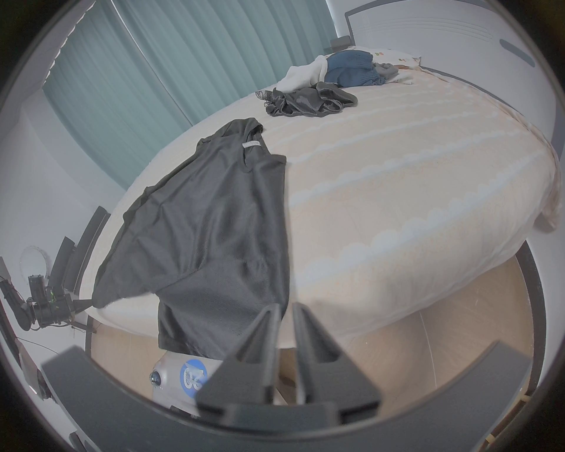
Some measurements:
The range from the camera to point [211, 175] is 0.265 m.
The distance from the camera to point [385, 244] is 0.104 m.
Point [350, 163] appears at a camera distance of 0.161 m.
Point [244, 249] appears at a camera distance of 0.136 m.
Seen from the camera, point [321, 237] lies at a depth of 0.125 m.
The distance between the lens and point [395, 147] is 0.150 m.
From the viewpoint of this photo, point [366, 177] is 0.142 m away.
